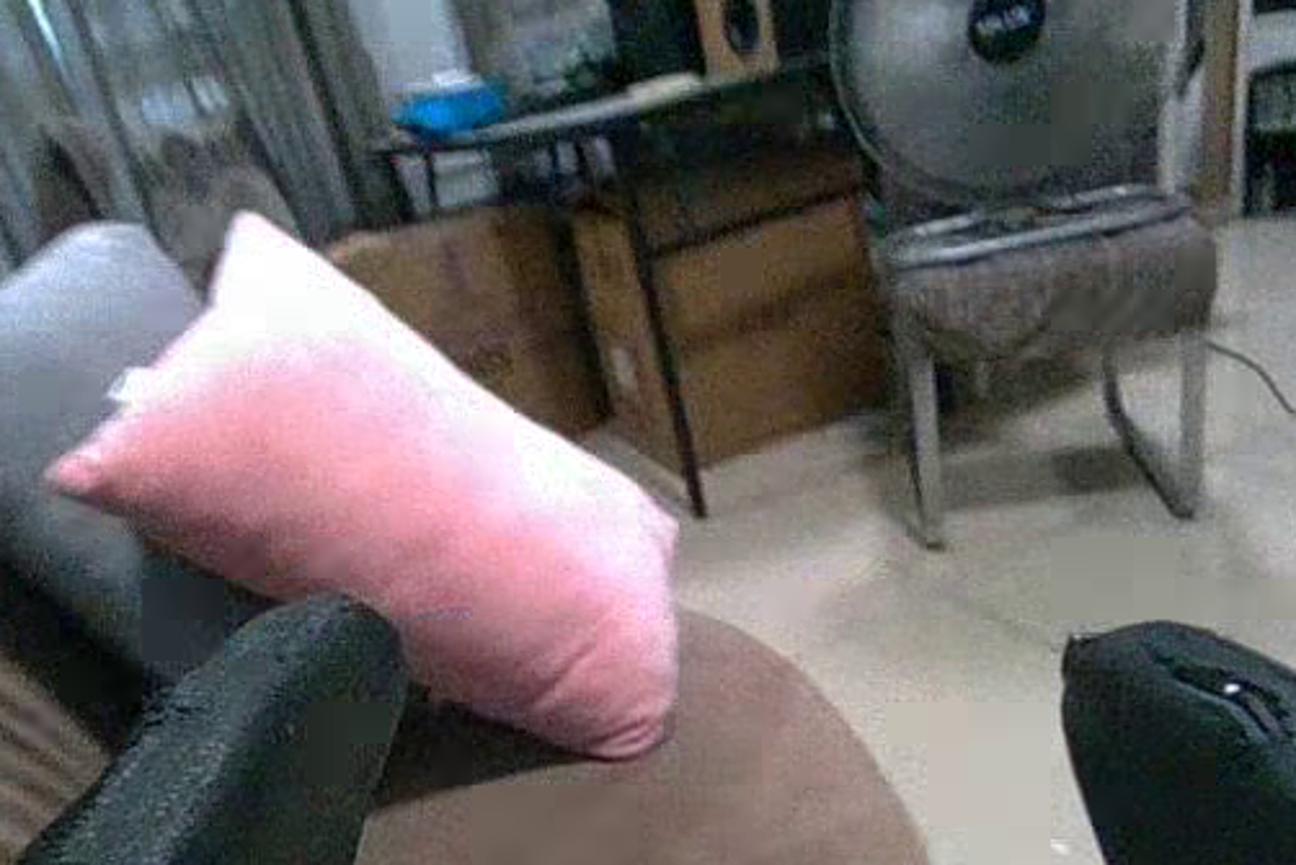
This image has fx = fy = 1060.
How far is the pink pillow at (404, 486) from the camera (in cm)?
64.0
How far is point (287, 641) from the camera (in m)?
0.085
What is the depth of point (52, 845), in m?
0.064
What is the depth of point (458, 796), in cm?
67.7
